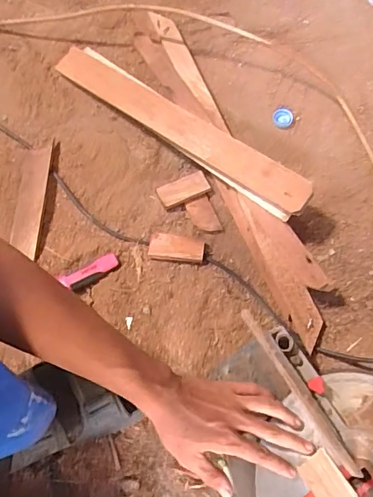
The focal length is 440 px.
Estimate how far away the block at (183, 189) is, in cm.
68.0
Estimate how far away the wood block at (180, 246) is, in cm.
63.9
